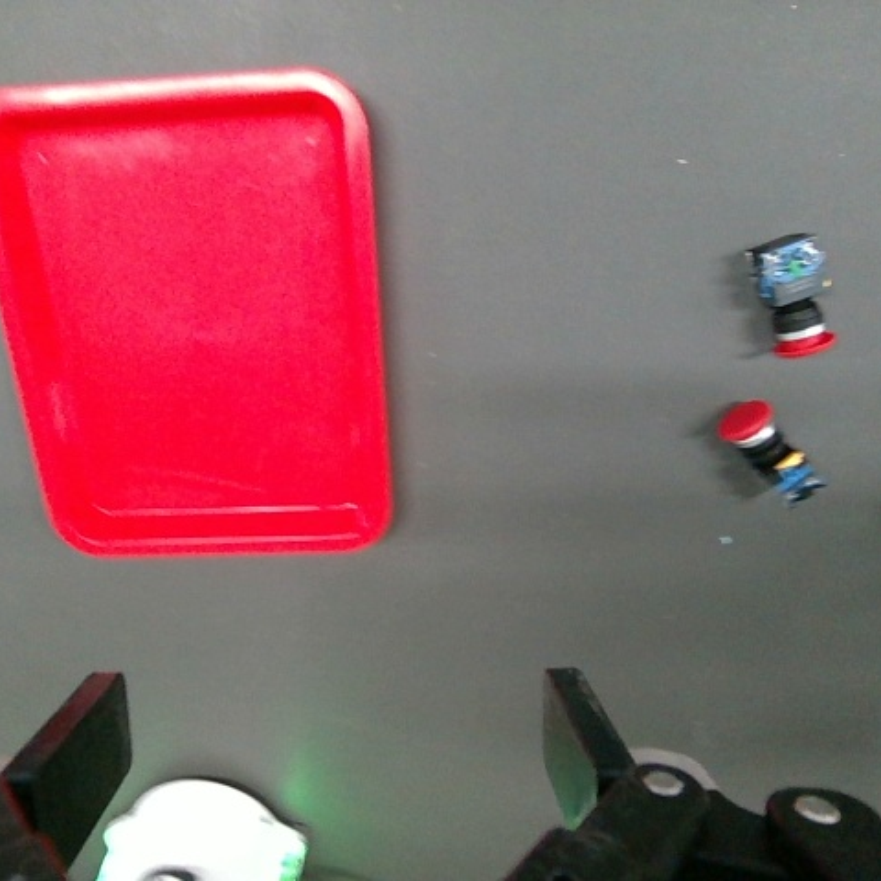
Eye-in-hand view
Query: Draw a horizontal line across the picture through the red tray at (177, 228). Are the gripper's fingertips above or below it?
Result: The gripper's fingertips appear below the red tray at (177, 228) in the picture.
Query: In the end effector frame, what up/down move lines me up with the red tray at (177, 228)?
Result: Offset is 7.3 in up.
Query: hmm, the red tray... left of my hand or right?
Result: Confirmed: left.
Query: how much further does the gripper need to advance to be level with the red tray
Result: About 13.7 in along the axis.
